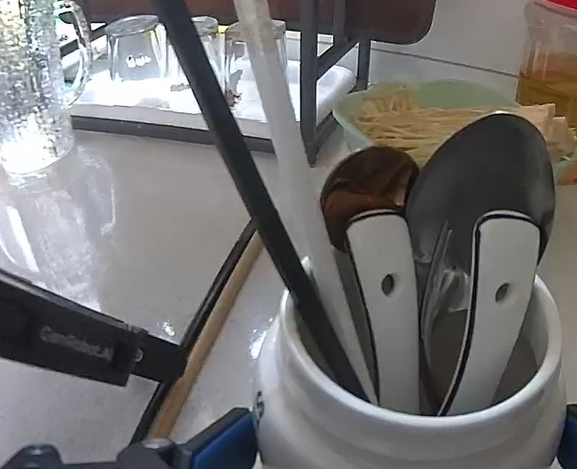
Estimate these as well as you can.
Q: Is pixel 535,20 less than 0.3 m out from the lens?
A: No.
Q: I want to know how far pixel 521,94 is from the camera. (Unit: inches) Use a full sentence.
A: Relative to the camera, pixel 521,94 sits at a depth of 15.6 in.
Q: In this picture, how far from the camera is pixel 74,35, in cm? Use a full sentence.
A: The camera sees pixel 74,35 at a depth of 51.7 cm.
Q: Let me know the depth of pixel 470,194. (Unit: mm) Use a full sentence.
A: Looking through the camera, pixel 470,194 is about 113 mm away.
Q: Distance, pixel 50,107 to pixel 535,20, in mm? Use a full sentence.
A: The estimated distance from pixel 535,20 to pixel 50,107 is 407 mm.
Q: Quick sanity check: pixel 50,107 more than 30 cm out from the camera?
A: Yes.
